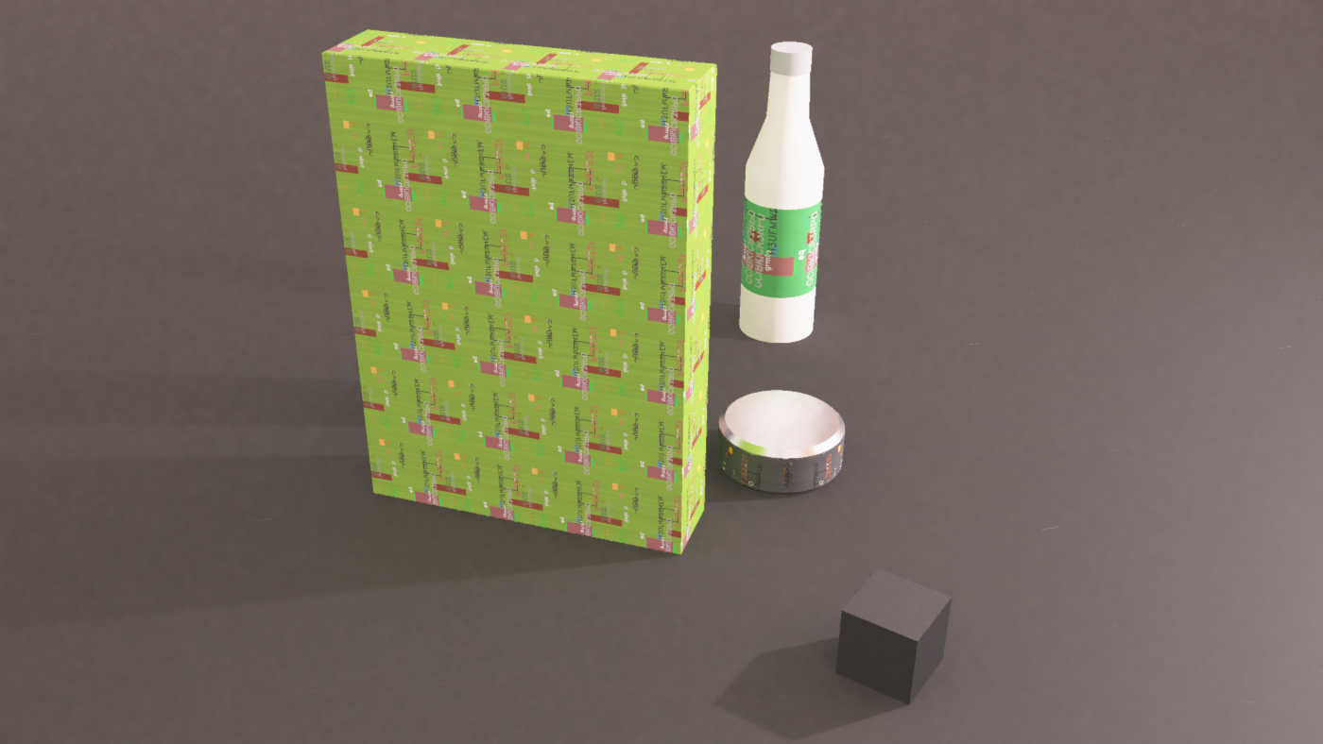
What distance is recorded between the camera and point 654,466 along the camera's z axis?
794mm

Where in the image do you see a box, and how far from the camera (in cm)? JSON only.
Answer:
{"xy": [529, 278], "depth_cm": 75.9}

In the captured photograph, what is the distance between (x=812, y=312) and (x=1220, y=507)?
13.61 inches

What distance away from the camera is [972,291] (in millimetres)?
1152

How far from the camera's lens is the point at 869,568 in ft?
2.656

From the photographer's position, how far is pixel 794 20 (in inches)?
76.81

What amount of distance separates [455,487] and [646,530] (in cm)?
13.0

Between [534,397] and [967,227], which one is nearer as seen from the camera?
[534,397]

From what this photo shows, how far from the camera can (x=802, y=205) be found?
3.317 feet

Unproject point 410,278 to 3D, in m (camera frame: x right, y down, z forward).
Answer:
(-0.148, -0.056, 0.785)

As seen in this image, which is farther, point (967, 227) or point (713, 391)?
point (967, 227)

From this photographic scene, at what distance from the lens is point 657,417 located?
30.58 inches

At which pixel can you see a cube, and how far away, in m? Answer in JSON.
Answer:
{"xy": [893, 635], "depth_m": 0.693}

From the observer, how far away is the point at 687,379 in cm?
76.6

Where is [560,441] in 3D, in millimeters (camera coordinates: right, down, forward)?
(-61, 42, 807)

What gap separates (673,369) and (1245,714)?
1.174ft

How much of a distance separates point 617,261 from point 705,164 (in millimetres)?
72

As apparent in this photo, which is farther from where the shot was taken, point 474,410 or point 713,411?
point 713,411

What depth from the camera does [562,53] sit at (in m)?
0.734
